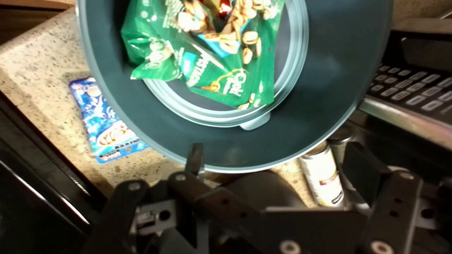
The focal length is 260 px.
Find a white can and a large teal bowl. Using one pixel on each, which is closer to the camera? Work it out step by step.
White can: at (323, 176), depth ≈ 44.3 cm
Large teal bowl: at (338, 70), depth ≈ 30.5 cm
Compare the depths: 30.5 < 44.3
Closer: large teal bowl
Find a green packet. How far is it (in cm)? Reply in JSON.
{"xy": [219, 77], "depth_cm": 27.0}
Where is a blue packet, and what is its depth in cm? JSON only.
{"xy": [105, 123], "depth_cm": 34.1}
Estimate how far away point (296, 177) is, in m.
0.489
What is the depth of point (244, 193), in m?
0.391
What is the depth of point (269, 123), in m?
0.346
